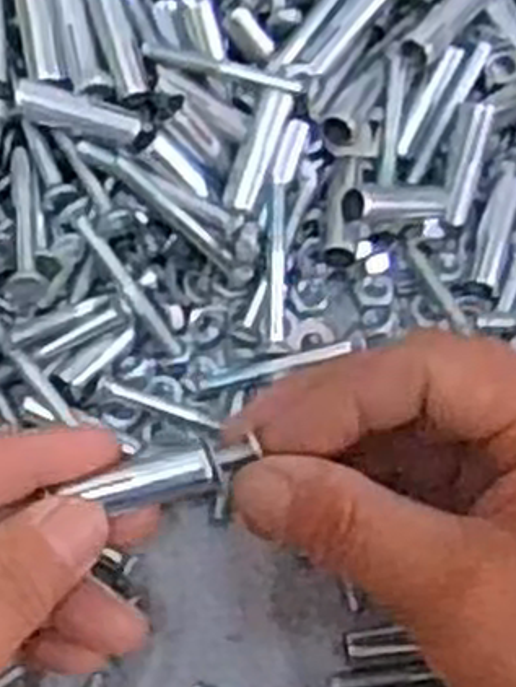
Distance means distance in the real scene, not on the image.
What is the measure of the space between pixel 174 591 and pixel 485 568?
0.395ft

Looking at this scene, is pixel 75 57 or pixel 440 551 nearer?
pixel 440 551

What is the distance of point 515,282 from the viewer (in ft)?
1.371

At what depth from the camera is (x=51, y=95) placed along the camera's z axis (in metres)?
0.388

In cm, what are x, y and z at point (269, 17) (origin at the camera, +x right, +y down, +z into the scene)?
(0.3, -10.4, 41.4)

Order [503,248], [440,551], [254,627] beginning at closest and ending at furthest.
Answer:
[440,551] < [254,627] < [503,248]

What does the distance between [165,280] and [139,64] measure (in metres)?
0.068

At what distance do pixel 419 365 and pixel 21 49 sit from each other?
0.179 meters

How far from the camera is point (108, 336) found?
394mm

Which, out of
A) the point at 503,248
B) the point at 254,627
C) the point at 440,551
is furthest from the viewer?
the point at 503,248

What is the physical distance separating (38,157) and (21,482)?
143mm

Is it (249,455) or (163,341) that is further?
(163,341)

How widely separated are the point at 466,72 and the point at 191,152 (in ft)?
0.316

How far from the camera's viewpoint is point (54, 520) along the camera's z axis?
0.285 meters

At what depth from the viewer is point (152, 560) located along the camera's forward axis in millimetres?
368

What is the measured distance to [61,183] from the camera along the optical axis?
1.285 feet

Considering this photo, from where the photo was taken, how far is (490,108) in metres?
0.413

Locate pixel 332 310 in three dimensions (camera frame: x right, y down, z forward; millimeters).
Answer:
(24, -10, 412)

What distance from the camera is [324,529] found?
28.8 centimetres

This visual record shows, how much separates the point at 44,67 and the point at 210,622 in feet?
0.585

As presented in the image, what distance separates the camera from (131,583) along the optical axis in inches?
14.30

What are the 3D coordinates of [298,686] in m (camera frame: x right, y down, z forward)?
(0.012, 0.100, 0.355)
